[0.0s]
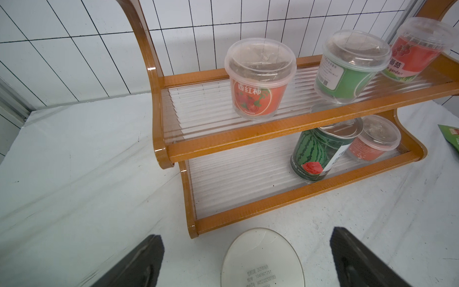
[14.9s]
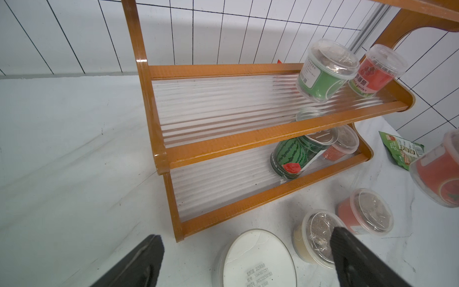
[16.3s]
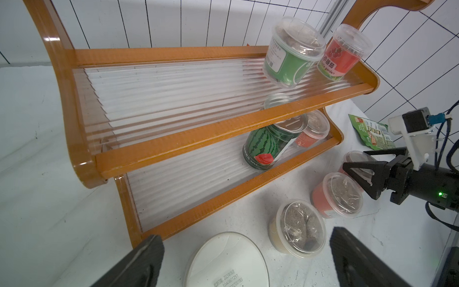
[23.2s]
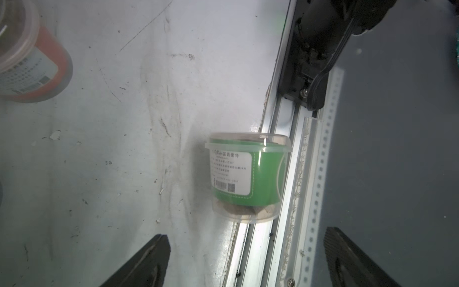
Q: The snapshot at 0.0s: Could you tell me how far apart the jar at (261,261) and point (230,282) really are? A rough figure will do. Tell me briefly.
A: ~35 mm
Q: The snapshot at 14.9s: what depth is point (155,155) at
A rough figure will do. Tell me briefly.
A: Close to 150 mm.
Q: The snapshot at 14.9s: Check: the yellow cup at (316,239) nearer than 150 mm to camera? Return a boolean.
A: false
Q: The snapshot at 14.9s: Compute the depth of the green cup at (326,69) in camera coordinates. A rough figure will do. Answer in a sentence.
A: I'd estimate 216 mm.
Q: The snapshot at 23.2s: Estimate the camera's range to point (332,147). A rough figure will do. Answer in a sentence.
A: Point (332,147) sits about 253 mm away.
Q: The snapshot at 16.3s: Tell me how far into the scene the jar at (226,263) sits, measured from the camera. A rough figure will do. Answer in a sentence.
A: It's roughly 168 mm from the lens.
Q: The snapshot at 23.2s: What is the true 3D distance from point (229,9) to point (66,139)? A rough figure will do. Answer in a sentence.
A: I get 308 mm.
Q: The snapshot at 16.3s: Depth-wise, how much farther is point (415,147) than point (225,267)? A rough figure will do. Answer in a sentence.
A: The gap is 76 mm.
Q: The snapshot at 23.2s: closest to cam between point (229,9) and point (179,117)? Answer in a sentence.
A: It's point (179,117).
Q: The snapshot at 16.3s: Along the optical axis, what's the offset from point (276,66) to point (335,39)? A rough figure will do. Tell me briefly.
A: About 38 mm further away.
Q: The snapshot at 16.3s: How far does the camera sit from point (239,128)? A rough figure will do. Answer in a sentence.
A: The camera is 184 mm from point (239,128).
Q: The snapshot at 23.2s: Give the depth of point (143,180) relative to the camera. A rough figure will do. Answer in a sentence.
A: The depth is 223 mm.
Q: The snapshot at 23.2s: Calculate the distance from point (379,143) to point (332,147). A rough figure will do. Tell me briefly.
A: 87 mm or so.
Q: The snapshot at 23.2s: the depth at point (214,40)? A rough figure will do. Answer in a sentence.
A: Its depth is about 276 mm.
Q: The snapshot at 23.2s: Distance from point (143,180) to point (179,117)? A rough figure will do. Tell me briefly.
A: Roughly 92 mm.
